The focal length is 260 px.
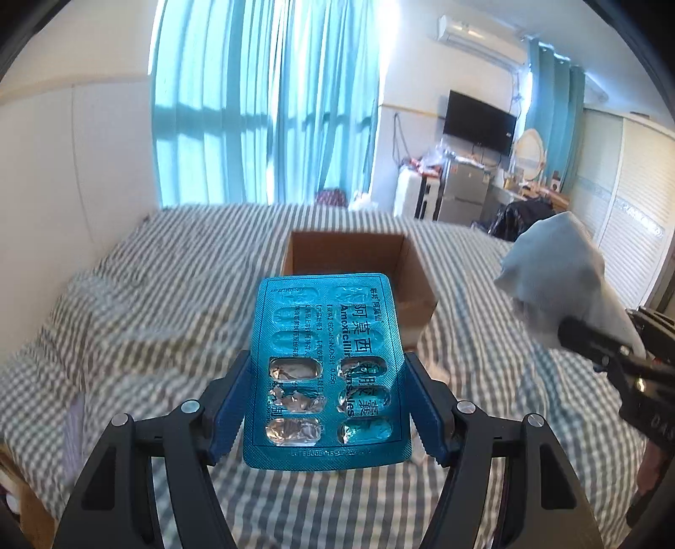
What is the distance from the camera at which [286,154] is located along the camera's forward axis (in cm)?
211.6

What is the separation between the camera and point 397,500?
202mm

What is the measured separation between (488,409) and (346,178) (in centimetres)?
235.4

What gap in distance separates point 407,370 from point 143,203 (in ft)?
2.876

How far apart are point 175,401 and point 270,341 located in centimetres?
26.7

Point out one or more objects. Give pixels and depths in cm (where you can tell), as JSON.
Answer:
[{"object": "open cardboard box", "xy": [362, 262], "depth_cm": 49.8}, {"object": "sock", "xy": [552, 274]}]

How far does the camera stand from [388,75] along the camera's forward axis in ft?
5.226

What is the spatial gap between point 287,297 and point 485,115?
8.315 ft

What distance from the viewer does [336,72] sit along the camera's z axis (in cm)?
167.2

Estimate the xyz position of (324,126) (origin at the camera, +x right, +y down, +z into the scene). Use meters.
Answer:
(-0.022, -1.452, 2.003)

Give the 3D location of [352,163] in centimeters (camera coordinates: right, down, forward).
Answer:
(23.5, -116.3, 220.5)

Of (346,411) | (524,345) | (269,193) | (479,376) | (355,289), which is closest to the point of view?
(346,411)

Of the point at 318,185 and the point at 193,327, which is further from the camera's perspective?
the point at 318,185

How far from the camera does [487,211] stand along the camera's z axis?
1933 millimetres

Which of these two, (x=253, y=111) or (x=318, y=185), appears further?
(x=318, y=185)

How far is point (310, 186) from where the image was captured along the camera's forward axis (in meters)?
2.344

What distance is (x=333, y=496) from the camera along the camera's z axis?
211 mm

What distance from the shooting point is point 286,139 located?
2.024 meters
